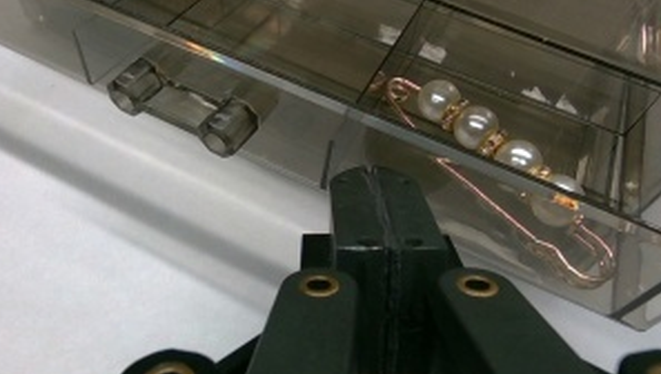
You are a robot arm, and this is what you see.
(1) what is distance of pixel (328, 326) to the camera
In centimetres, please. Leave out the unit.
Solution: 6.1
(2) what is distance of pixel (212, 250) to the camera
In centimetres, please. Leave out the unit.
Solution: 15.0
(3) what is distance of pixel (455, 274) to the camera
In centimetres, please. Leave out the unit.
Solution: 7.2
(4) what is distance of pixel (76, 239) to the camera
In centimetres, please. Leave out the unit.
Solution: 14.6
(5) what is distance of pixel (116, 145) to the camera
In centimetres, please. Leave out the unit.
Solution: 16.9
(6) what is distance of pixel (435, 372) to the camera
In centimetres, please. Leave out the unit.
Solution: 7.6
